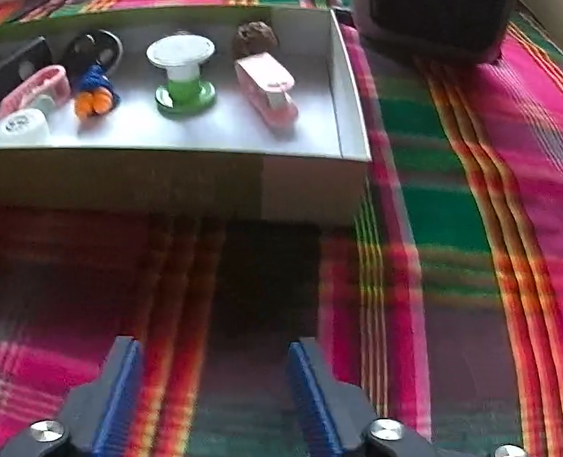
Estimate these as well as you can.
[request] Find the depth of the spot at (379, 258). Use inches. Just the number.
[reply] 6.4
[request] the depth at the spot at (516, 361) (inches)? Just the number.
[reply] 5.4
[request] Of the spot at (6, 76) and the spot at (8, 388), which one is farther from the camera?
[reply] spot at (6, 76)
